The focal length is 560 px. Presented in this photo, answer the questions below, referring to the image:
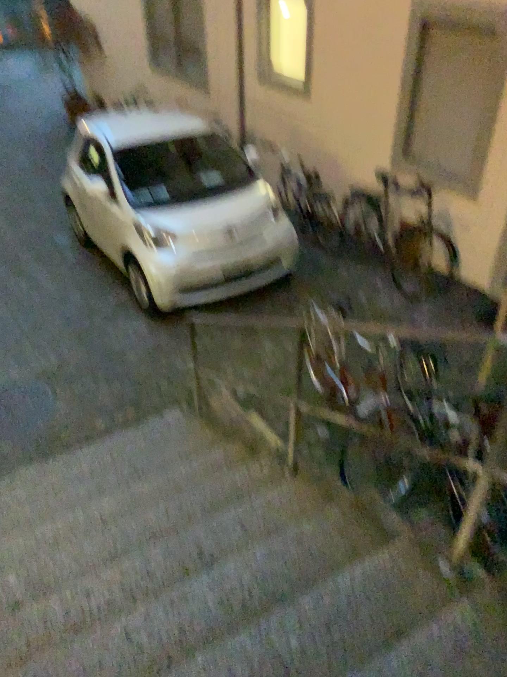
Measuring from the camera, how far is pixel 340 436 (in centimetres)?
405

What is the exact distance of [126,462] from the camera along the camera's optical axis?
3.64m

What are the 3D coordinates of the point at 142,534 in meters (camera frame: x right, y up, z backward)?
(-0.52, -0.96, -2.64)

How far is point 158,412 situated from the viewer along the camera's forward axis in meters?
4.42

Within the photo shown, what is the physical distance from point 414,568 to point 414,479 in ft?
6.32

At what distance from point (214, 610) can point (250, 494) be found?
2.85 ft

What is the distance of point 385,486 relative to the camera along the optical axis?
3637 millimetres

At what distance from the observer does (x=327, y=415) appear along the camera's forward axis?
428 cm

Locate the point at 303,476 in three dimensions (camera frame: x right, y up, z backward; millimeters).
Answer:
(340, -959, -3693)

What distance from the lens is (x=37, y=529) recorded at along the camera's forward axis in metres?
2.98

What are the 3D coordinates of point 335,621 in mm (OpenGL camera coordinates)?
(252, -880, -1690)

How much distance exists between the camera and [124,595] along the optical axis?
2.17m

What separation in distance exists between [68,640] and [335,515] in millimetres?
1136

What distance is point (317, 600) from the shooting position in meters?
1.76

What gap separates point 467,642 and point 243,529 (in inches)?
44.7

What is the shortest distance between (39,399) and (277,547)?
312cm

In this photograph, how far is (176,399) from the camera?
4551mm
